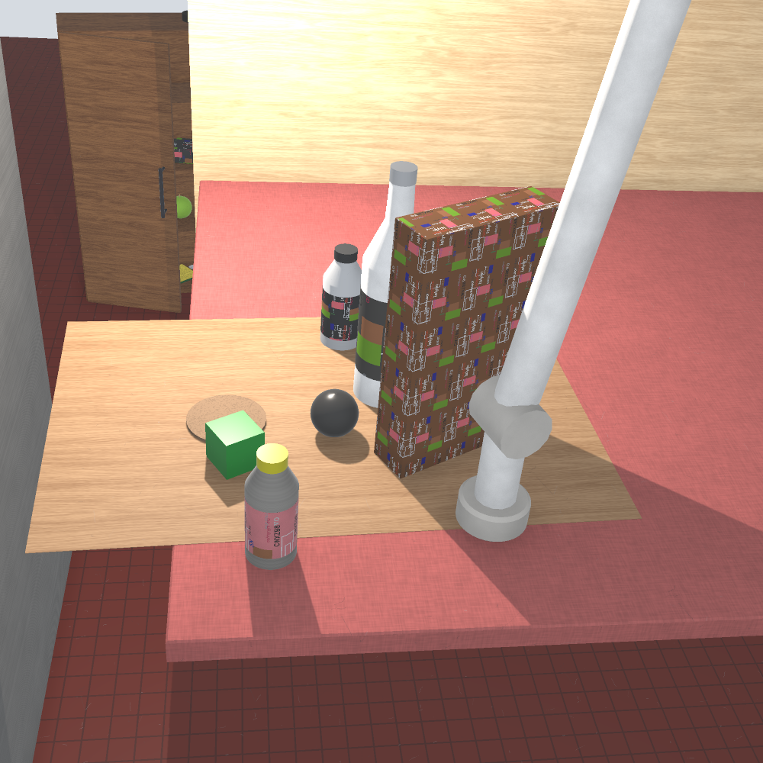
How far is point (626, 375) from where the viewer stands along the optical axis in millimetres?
1328

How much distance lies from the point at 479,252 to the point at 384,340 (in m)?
0.143

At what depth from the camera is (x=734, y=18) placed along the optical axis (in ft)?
5.514

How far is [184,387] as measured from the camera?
1.228 metres

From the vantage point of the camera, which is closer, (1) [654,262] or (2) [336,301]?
(2) [336,301]

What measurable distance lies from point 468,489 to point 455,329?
6.75 inches

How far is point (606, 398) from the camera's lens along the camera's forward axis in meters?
1.279

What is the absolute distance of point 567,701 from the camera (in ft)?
6.500

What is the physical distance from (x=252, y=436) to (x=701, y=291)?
808 mm

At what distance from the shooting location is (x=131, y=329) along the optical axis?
1.328 m

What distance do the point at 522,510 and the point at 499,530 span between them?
3.2 centimetres

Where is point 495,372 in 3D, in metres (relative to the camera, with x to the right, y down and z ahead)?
(0.128, -0.010, 1.116)

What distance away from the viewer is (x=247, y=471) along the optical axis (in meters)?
1.106

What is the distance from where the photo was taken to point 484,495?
103.1cm

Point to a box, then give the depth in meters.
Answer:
(452, 319), 1.027 meters

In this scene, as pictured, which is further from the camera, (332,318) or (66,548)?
(332,318)

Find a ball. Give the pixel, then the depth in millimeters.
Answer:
(334, 413), 1133 millimeters

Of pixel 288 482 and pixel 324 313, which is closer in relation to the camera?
pixel 288 482

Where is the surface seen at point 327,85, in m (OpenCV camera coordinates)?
(-0.090, -0.497, 1.664)
